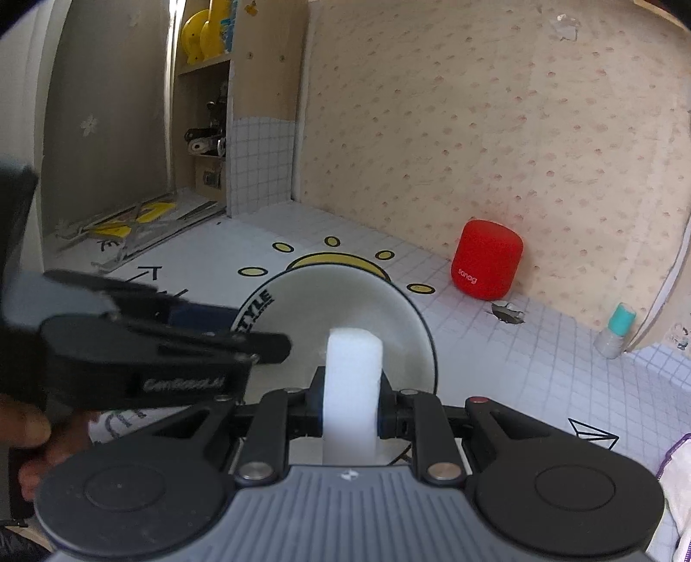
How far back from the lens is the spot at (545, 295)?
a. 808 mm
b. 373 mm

b. 373 mm

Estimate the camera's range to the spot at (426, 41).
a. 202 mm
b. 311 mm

b. 311 mm

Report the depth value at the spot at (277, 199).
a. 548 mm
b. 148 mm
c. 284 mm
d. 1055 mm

a. 548 mm

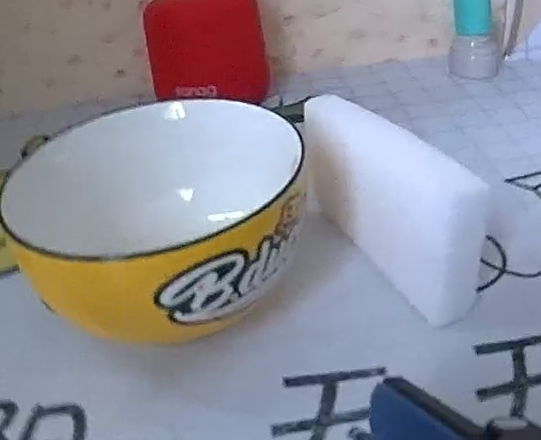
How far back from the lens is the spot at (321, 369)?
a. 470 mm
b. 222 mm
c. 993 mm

b. 222 mm

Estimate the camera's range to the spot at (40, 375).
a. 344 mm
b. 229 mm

b. 229 mm

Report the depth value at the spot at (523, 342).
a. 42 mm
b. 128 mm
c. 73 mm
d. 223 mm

d. 223 mm

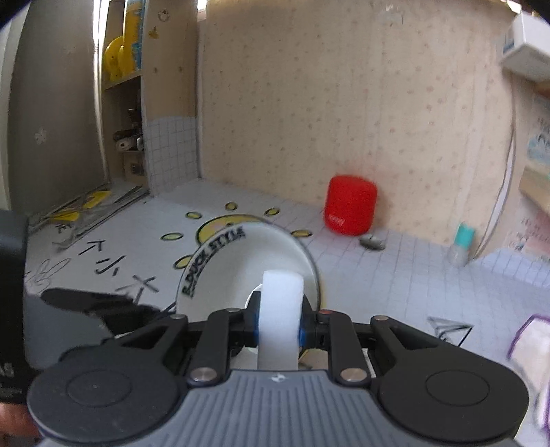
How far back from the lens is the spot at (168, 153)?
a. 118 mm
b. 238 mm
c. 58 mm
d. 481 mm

d. 481 mm

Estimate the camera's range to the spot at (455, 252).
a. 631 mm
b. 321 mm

b. 321 mm

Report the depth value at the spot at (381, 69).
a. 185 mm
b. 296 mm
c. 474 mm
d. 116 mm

b. 296 mm

